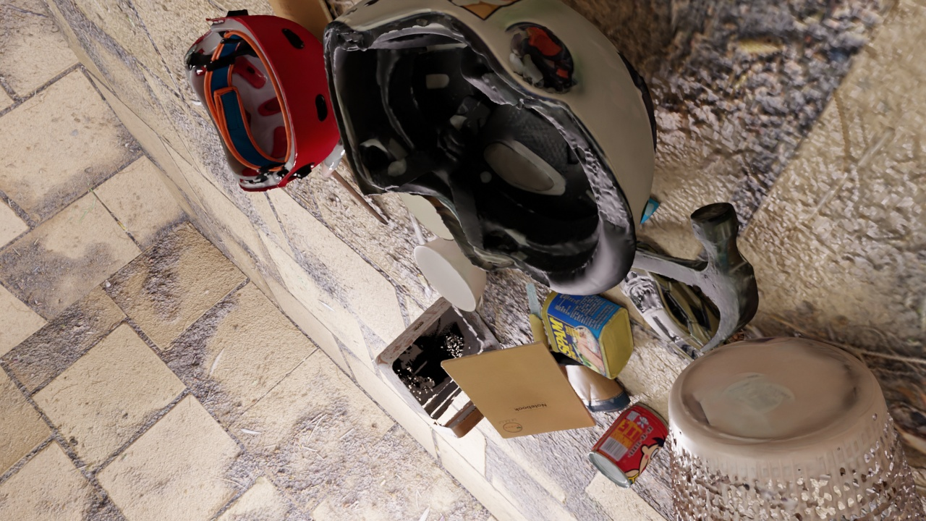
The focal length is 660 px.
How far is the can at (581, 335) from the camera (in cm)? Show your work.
Edge pixels: (542, 306), (632, 351)
Real span ≈ 11.8 cm
Span in the image = √((632 − 542)² + (351 − 306)²) = 101 px
Depth = focal length × real span ÷ span in the image = 660 × 11.8 ÷ 101 = 77.1 cm
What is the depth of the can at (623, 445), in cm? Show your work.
Edge pixels: (656, 411), (604, 475)
Real span ≈ 10.7 cm
Span in the image = √((656 − 604)² + (475 − 411)²) = 82 px
Depth = focal length × real span ÷ span in the image = 660 × 10.7 ÷ 82 = 86.1 cm
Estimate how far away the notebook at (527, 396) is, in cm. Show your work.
Edge pixels: (441, 363), (594, 424)
Real span ≈ 22.7 cm
Span in the image = √((594 − 441)² + (424 − 363)²) = 165 px
Depth = focal length × real span ÷ span in the image = 660 × 22.7 ÷ 165 = 90.8 cm
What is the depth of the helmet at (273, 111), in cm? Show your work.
Edge pixels: (228, 11), (285, 186)
Real span ≈ 22.6 cm
Span in the image = √((285 − 228)² + (186 − 11)²) = 184 px
Depth = focal length × real span ÷ span in the image = 660 × 22.6 ÷ 184 = 81.1 cm
